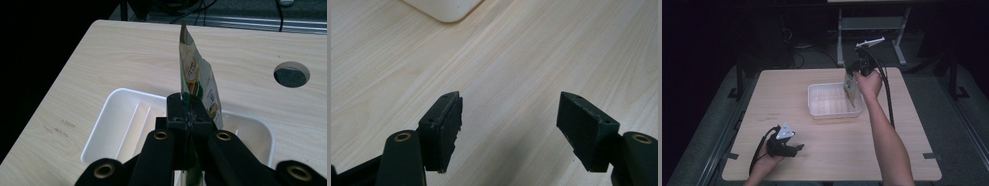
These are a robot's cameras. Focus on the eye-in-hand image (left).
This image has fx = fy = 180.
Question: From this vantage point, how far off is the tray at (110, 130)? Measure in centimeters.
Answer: 28.4 cm

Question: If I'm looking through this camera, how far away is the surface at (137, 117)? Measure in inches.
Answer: 11.2 in

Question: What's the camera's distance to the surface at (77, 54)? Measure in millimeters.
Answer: 513 mm

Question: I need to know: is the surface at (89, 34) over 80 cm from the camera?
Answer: no

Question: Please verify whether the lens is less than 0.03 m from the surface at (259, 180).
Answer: no

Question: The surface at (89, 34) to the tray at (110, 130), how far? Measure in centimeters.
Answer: 37.3 cm

